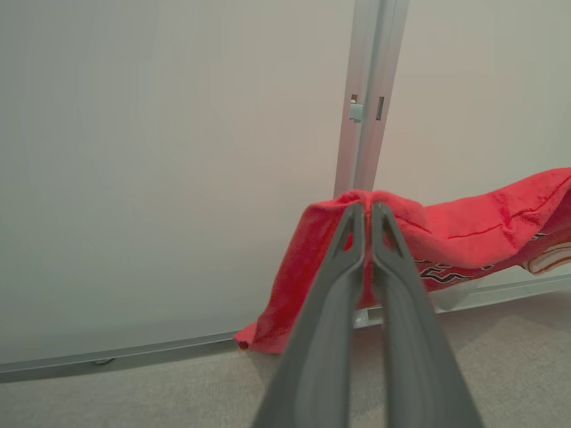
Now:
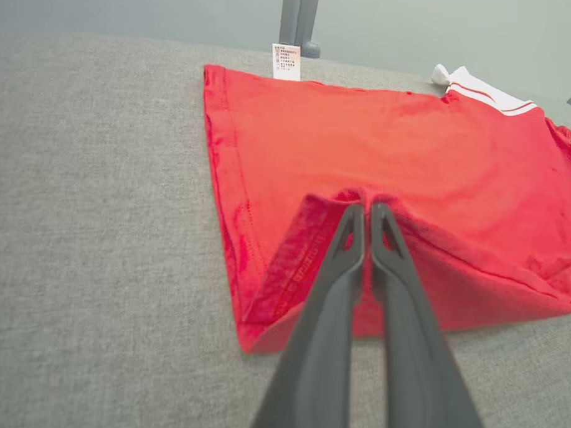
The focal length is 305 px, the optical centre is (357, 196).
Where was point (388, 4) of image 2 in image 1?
[453, 186]
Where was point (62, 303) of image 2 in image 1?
out of view
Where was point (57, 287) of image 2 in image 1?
out of view
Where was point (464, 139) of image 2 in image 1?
out of view
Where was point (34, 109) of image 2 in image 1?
out of view
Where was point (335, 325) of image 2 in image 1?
on the gripper
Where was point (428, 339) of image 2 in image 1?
on the gripper
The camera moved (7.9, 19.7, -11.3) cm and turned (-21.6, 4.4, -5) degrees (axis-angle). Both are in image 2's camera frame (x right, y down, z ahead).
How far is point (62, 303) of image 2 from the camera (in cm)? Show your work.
Same point in image 1: out of view, so can't triangulate
Estimated depth ≈ 13.8 cm
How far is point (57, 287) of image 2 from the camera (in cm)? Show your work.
Same point in image 1: out of view, so can't triangulate
Estimated depth ≈ 14.1 cm
